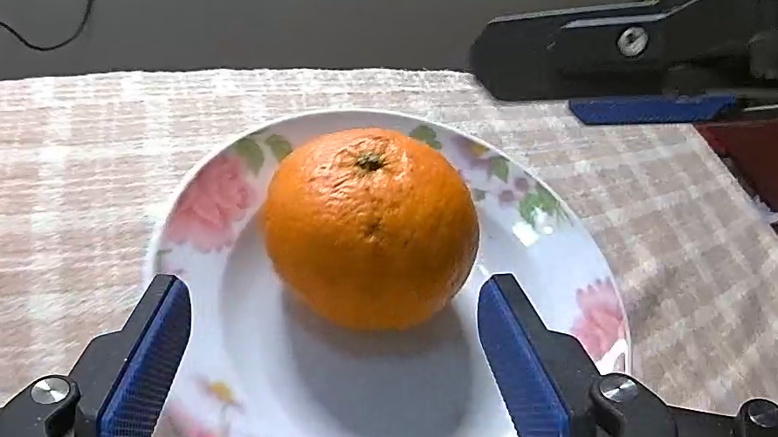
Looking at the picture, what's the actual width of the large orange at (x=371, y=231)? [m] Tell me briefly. The large orange at (x=371, y=231) is approximately 0.071 m in width.
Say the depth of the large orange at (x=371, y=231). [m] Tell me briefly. From the lens, the large orange at (x=371, y=231) is about 0.156 m away.
